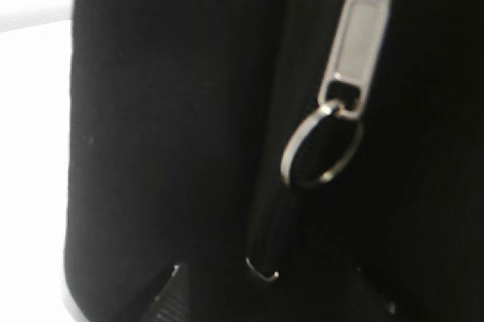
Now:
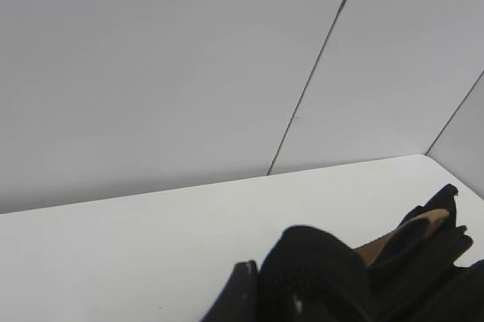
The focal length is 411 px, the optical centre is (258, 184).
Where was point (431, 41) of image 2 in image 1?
out of view
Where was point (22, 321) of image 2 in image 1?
out of view
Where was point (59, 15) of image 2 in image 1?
out of view
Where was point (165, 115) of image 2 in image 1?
out of view
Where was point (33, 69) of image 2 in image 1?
out of view
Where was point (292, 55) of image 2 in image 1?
out of view
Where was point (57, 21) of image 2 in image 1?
out of view
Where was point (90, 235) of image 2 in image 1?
out of view
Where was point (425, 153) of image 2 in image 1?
out of view
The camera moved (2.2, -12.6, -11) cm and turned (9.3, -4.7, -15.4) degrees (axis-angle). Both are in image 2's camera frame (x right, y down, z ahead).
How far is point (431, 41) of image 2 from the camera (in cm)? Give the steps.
Match in image 1: out of view, so can't triangulate
Depth ≈ 59.2 cm
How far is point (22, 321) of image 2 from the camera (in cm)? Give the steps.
Match in image 1: out of view, so can't triangulate
Depth ≈ 30.7 cm
